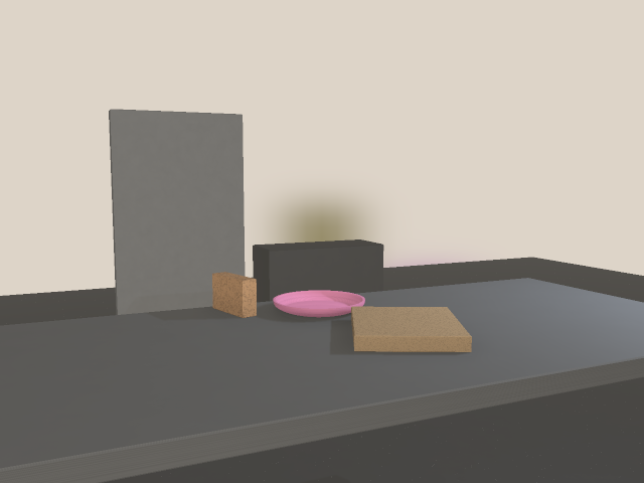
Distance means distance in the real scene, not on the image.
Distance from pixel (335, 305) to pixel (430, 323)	25.1 centimeters
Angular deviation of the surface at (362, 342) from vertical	0 degrees
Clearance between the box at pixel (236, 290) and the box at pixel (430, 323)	16.6 centimeters
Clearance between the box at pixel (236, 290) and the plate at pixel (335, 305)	3.3 centimeters
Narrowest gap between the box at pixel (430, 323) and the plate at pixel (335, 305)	0.6 centimeters
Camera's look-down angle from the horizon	6 degrees
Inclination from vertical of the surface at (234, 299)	0 degrees
